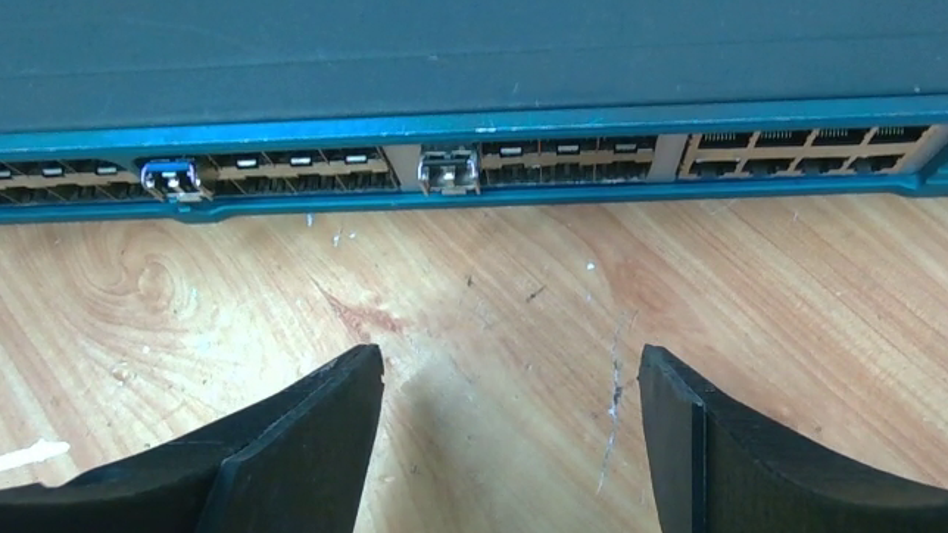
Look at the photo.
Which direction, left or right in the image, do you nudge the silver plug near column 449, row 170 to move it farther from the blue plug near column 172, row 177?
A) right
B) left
A

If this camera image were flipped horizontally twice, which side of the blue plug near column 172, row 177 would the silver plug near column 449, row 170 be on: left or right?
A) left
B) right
B

